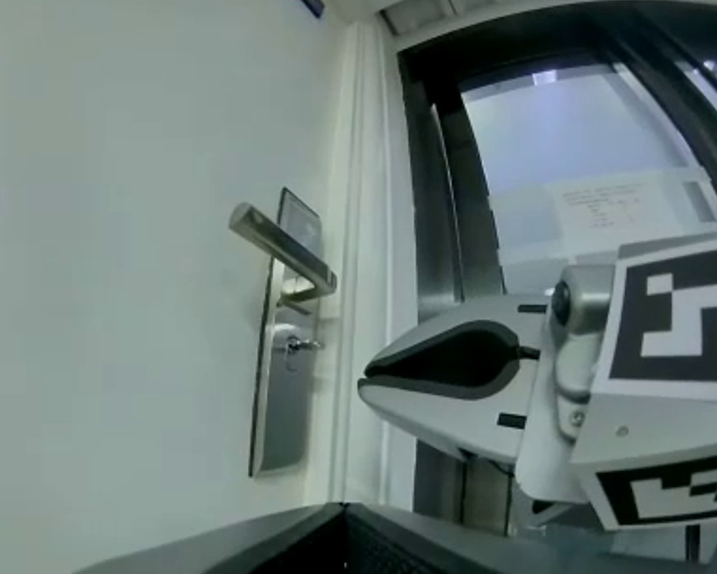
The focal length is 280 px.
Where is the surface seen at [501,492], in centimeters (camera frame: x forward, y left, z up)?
(46.3, -31.6, -41.5)

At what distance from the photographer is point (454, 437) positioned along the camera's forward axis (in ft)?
0.358

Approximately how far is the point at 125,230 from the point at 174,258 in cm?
4.4

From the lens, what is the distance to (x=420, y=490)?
0.449 metres

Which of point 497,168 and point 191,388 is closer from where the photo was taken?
point 191,388

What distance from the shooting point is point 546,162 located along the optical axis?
0.733 metres

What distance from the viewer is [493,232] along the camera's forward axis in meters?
0.730

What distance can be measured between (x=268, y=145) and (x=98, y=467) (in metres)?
0.369

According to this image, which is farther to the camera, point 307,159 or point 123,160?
point 307,159

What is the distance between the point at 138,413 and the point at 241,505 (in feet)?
0.425

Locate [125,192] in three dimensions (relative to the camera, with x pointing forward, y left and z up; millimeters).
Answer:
(185, 175, 83)

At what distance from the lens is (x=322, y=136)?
462 millimetres

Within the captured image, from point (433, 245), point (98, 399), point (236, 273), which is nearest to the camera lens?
point (98, 399)

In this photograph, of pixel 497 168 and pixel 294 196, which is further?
pixel 497 168

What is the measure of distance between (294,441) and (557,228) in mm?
751

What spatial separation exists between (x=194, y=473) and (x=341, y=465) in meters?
0.168

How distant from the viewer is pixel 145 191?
200 millimetres

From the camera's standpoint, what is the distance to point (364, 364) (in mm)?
350

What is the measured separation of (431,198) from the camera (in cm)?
72.7

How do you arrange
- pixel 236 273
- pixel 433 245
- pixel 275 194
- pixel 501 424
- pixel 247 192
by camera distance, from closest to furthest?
1. pixel 501 424
2. pixel 236 273
3. pixel 247 192
4. pixel 275 194
5. pixel 433 245

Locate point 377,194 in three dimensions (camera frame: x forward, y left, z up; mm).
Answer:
(484, -31, 154)

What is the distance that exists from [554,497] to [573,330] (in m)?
0.066

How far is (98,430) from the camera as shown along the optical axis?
127 millimetres
